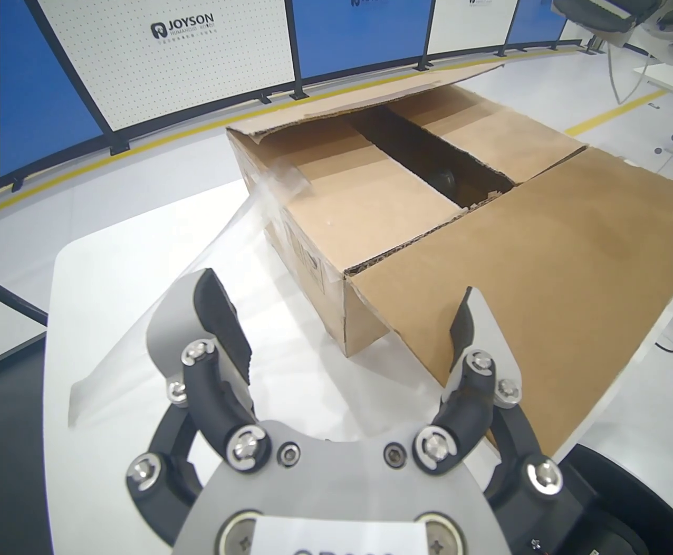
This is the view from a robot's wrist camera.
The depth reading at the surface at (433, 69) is 2.66m.
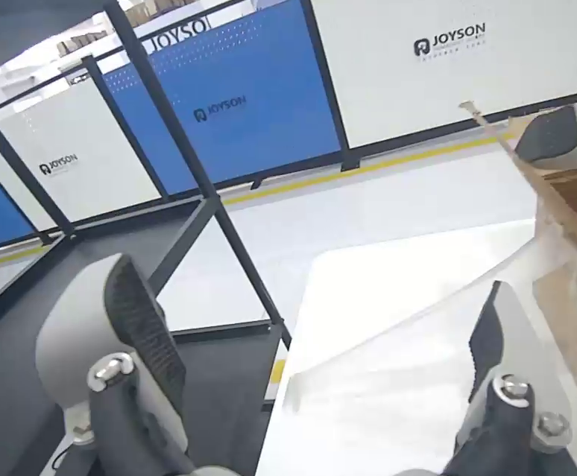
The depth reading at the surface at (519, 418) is 0.07m.
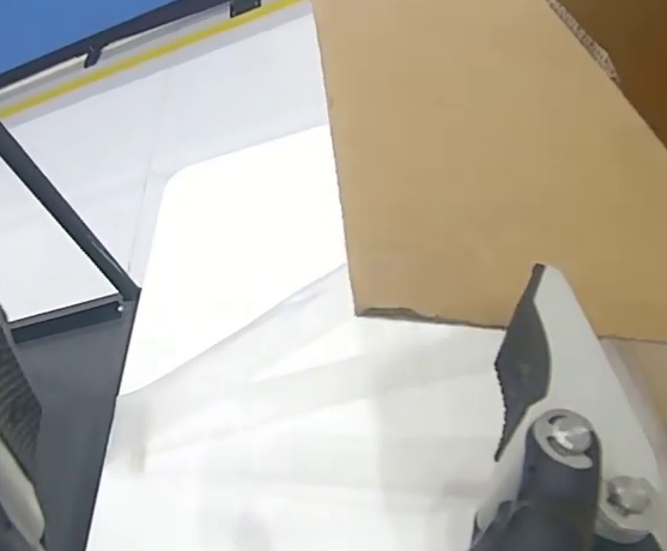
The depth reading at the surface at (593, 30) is 0.32m.
